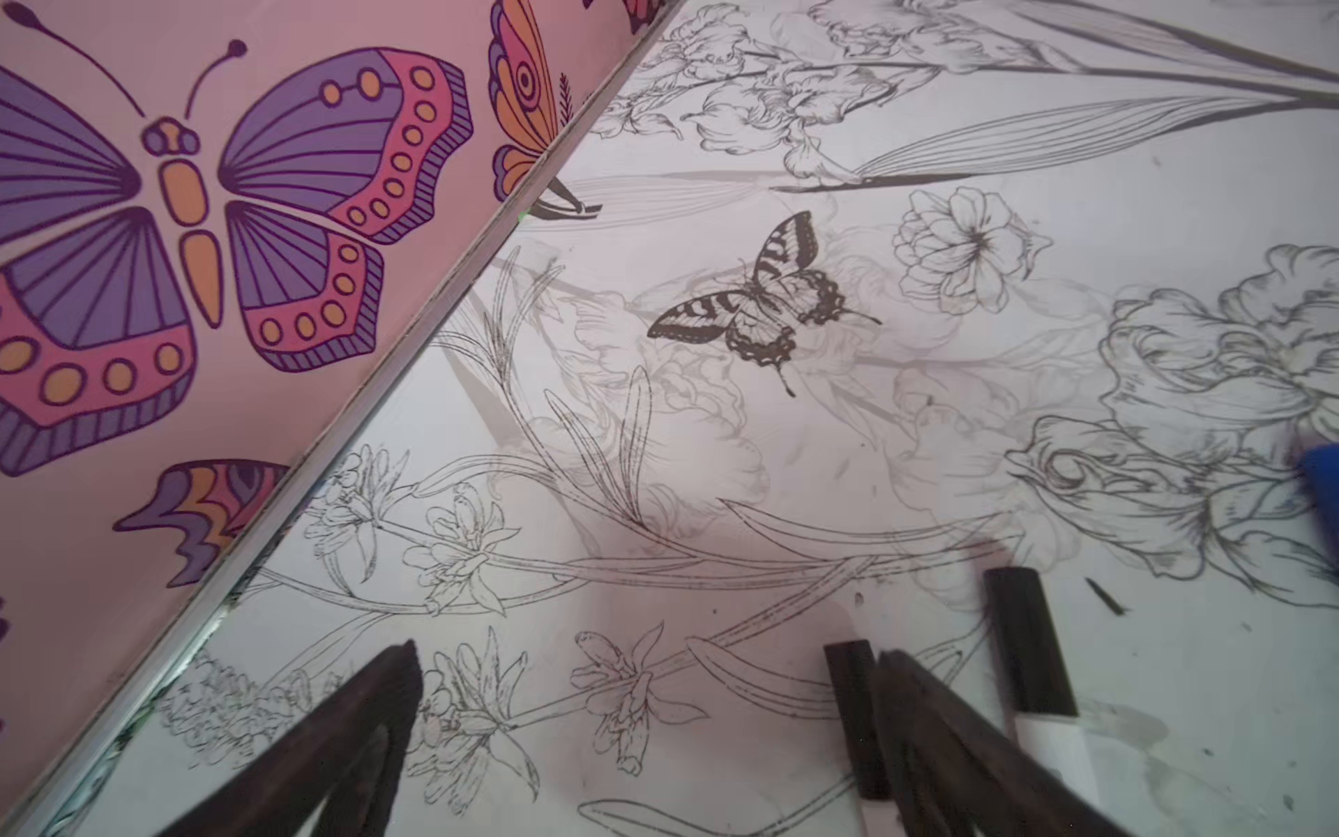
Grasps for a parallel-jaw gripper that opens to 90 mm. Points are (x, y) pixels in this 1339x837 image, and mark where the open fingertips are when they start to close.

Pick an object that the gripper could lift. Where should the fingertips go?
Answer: [[949, 667], [1102, 667]]

